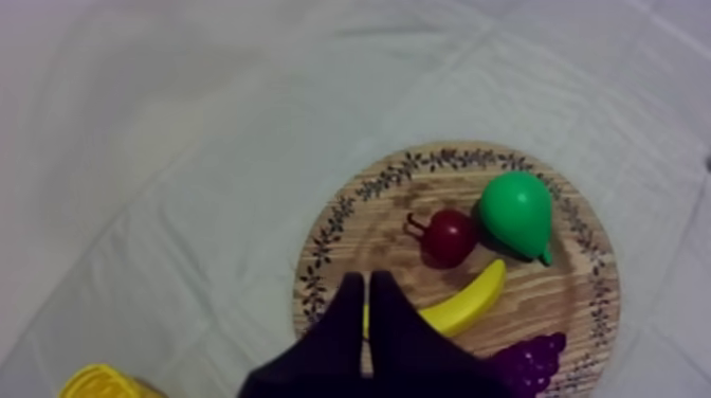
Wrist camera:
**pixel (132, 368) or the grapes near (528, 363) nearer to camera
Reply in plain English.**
For pixel (132, 368) versus the grapes near (528, 363), closer to the camera is the grapes near (528, 363).

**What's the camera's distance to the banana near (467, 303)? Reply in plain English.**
In this image, the depth of the banana near (467, 303) is roughly 0.341 m.

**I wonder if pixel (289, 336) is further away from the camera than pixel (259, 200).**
no

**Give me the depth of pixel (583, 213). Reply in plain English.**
Pixel (583, 213) appears at a camera distance of 0.381 m.

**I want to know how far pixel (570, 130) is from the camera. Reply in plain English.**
The distance from the camera to pixel (570, 130) is 0.436 m.

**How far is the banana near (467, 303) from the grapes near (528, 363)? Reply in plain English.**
Straight-line distance, the banana near (467, 303) to the grapes near (528, 363): 0.078 m.

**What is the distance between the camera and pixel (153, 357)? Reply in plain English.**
In this image, the depth of pixel (153, 357) is roughly 0.408 m.

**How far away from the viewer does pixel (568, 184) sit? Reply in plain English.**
The camera is separated from pixel (568, 184) by 0.397 m.

